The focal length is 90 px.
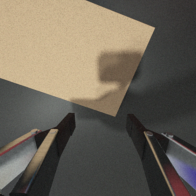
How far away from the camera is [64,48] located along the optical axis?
0.132 m

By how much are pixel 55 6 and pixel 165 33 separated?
15.8cm

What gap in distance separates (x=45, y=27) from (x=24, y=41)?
0.038 m

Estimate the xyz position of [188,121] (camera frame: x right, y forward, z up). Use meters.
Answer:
(0.174, 0.178, -0.045)

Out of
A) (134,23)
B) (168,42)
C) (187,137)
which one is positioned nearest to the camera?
(134,23)

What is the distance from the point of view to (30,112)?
0.189 meters

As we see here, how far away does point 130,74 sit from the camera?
0.138 m

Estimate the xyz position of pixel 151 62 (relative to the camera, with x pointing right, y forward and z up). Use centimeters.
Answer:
(8.7, 15.1, 5.8)

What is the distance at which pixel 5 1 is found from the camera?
120 millimetres

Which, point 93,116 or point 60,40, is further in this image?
point 93,116

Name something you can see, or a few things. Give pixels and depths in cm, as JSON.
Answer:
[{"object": "box", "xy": [71, 50], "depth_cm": 13.2}]

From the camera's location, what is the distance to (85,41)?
128 millimetres

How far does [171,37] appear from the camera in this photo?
5.51 inches

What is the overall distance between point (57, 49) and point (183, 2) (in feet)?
0.612

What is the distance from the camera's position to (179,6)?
12.9 centimetres

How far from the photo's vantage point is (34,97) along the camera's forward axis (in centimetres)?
17.9

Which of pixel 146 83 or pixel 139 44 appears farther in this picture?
pixel 146 83

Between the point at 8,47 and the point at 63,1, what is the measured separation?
10.1 cm
